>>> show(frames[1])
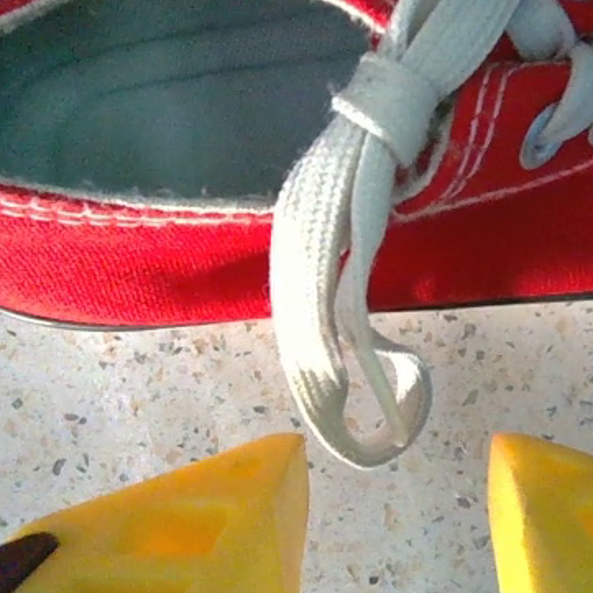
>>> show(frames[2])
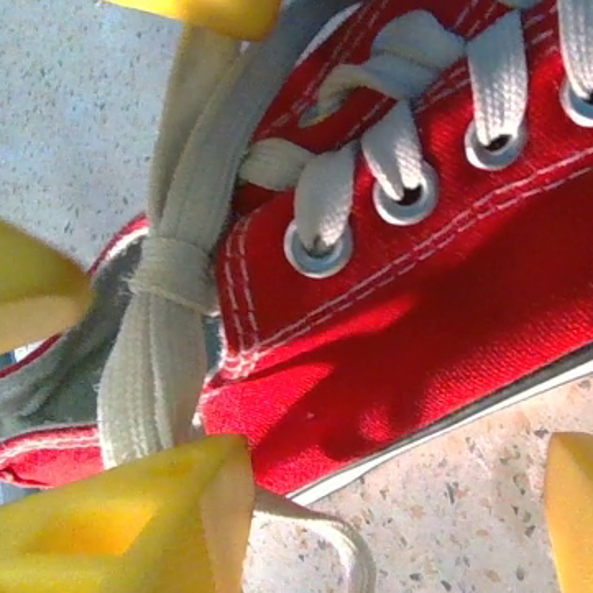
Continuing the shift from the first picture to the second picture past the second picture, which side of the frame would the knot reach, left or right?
Left
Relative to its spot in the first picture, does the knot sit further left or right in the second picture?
Left
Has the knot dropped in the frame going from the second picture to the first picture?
No
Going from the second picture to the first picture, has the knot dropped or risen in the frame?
Risen
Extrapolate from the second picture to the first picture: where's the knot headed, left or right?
Right
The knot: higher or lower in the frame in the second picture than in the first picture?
Lower
